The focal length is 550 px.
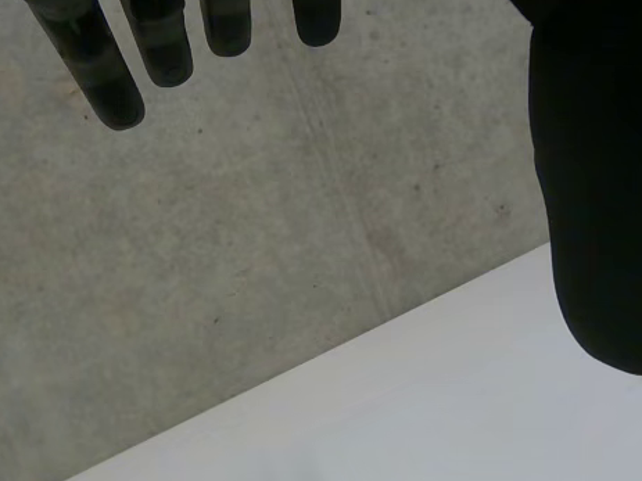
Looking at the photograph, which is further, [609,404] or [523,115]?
[523,115]

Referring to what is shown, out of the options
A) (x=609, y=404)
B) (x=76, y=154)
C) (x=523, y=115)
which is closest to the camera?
(x=609, y=404)

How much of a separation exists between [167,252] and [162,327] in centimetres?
9.1

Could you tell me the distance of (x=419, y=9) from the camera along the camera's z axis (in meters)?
0.694

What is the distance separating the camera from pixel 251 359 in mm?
690

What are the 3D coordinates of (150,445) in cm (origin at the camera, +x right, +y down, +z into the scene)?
(-20.2, 24.4, 64.5)

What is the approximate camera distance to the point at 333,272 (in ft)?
2.315

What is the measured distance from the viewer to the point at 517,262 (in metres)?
0.748

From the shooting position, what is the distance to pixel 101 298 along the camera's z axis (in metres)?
0.634

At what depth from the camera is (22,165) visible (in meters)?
0.596

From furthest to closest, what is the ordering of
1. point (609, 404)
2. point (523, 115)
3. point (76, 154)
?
point (523, 115) > point (76, 154) > point (609, 404)

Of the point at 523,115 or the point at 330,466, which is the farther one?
the point at 523,115

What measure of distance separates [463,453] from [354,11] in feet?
1.703

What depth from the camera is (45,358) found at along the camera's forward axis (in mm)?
625

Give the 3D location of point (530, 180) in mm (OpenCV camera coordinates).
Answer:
(300, -85, 771)

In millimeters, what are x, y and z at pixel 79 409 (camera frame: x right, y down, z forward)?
(-284, 200, 642)

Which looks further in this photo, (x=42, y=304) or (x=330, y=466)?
(x=42, y=304)

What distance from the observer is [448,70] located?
0.714 m

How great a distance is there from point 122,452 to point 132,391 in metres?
0.077

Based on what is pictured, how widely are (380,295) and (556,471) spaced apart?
1.235 feet

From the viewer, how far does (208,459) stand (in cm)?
56.6

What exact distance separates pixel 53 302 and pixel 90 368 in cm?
8.8

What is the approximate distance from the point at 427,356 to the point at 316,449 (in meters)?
0.165
